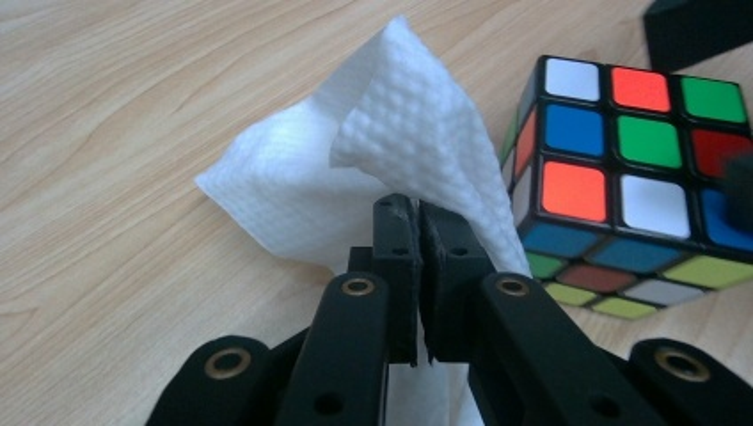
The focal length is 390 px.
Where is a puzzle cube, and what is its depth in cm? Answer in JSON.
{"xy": [626, 135], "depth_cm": 9.9}
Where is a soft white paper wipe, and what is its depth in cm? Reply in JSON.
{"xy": [382, 137], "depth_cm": 7.5}
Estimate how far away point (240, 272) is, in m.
0.143
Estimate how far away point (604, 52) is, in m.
0.193
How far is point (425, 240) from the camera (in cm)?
8.1
